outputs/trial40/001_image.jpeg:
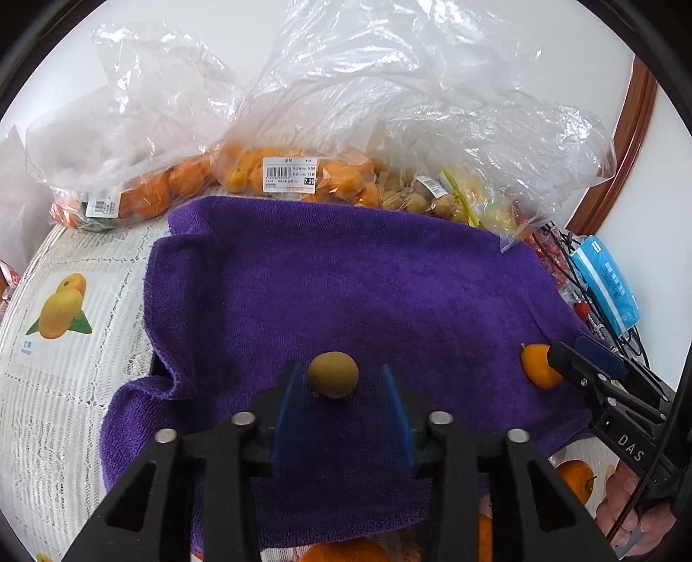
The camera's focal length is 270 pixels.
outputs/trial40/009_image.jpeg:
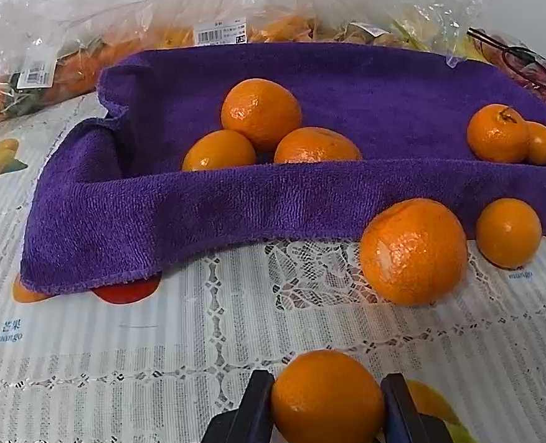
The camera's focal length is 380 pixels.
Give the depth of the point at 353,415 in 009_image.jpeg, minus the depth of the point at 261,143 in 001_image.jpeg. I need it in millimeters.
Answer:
-118
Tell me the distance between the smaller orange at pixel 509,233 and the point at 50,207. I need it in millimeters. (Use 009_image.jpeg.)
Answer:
204
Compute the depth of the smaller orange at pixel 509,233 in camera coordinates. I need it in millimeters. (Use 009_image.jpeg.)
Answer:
150
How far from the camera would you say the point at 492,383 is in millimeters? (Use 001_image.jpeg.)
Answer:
163
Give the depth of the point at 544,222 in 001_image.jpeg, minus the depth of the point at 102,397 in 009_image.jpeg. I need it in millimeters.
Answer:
56
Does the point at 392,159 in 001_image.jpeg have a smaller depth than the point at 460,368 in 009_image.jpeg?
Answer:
no
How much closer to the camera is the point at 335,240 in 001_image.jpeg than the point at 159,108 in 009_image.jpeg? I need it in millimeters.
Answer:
62
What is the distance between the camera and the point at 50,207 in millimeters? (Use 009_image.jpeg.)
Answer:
147
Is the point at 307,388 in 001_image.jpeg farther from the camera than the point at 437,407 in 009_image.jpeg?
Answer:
yes
